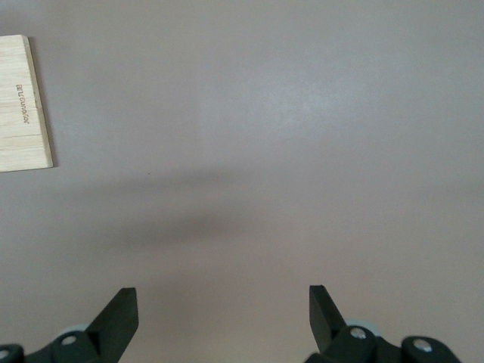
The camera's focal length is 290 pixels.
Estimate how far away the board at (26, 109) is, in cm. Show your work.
Actual size ≈ 23.4 cm
Edge pixels: (26, 38), (26, 169)
Size in the image = 169 − 38 = 131 px
Depth = focal length × actual size / size in the image = 290 × 23.4 / 131 = 51.8 cm
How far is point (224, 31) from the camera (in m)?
0.519
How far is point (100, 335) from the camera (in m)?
0.113
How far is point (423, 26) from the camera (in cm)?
51.2
